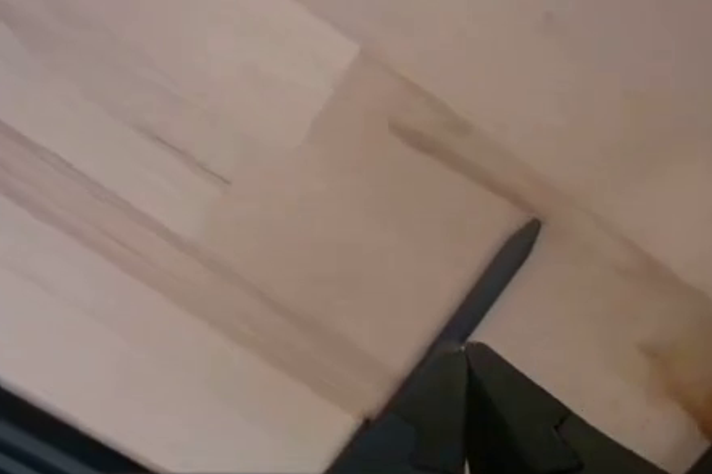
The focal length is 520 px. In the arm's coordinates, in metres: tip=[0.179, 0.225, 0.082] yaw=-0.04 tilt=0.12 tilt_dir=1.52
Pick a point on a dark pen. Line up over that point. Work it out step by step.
Dark pen: pixel (493, 279)
Where the gripper would land: (440, 263)
Error right in the image: about 0.020 m
Error up in the image: about -0.007 m
Image right, in the arm's axes = (cos(yaw), sin(yaw)) = (cos(-0.04), sin(-0.04)) = (0.999, -0.040)
Image up, in the arm's axes = (-sin(yaw), cos(yaw)) = (0.040, 0.999)
Move = error right * image right + error up * image up = 0.020 * (0.999, -0.040) + (-0.007) * (0.040, 0.999) = (0.020, -0.008) m
Target = tip + move = (0.179, 0.225) + (0.020, -0.008) = (0.199, 0.217) m
Distance to move = sqrt(0.020^2 + (-0.008)^2) = 0.022 m
Lined up to begin with (within 0.02 m)? 0.022 >= 0.02, so no
